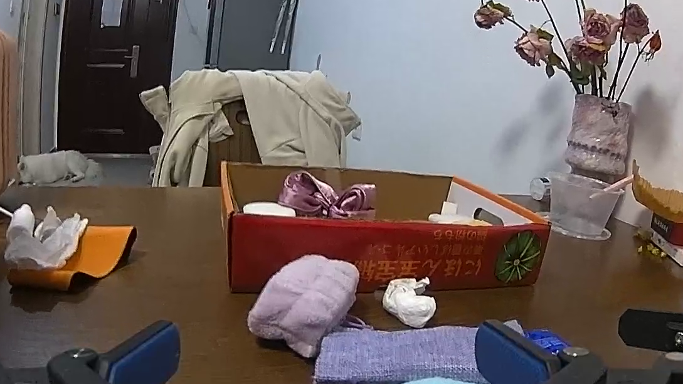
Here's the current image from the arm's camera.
From the viewpoint of someone looking back toward the camera, is the pink satin bow right of the plastic cup? yes
If the frame were rotated by one half-turn, where would the plastic cup sit relative to the purple knitted pouch, left or right? left
Starting at the camera, which would the arm touch after the shorter straight move, the plastic cup or the white crumpled wad? the white crumpled wad
If the lilac fluffy roll had been mistakenly moved to exactly where the white crumpled wad is, which way would it need to go back in the image, left or right? left
From the camera's view, the space between the lilac fluffy roll and the white crumpled wad lies on which side of the lilac fluffy roll, right or left? right
